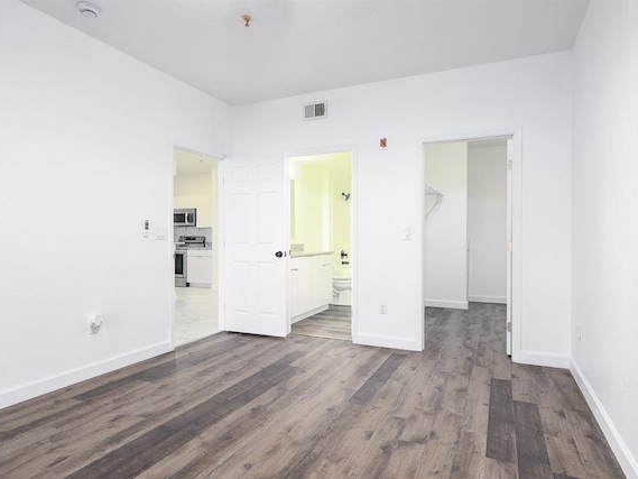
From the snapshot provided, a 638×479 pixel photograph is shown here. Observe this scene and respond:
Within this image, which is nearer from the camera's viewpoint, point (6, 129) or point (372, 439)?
point (372, 439)

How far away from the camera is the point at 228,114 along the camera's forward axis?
474cm

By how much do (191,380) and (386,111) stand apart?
3051mm

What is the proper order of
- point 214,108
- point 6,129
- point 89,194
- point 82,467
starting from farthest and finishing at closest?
point 214,108
point 89,194
point 6,129
point 82,467

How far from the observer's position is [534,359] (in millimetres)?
3373

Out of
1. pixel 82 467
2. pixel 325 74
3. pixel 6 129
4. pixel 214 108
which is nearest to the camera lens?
pixel 82 467

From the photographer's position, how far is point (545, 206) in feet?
11.0

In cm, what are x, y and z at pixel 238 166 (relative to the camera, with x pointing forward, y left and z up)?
(467, 94, 85)

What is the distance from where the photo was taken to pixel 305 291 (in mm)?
5249

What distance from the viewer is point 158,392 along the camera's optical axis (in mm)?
2888

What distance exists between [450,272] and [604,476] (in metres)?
4.31

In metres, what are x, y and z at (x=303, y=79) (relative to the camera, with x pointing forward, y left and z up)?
(3.96, 0.15, 1.61)

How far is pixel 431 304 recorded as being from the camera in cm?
608

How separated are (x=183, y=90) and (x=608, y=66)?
3631 mm

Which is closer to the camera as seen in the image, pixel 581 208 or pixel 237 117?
pixel 581 208

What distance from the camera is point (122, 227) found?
347 cm

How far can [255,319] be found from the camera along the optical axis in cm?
456

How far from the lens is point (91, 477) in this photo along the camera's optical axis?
186cm

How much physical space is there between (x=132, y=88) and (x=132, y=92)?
0.04m

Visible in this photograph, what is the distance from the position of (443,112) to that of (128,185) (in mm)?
2962

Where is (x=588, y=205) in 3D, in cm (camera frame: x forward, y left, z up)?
(265, -186, 23)

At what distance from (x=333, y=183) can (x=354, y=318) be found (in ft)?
13.4

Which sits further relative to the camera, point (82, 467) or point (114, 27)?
point (114, 27)
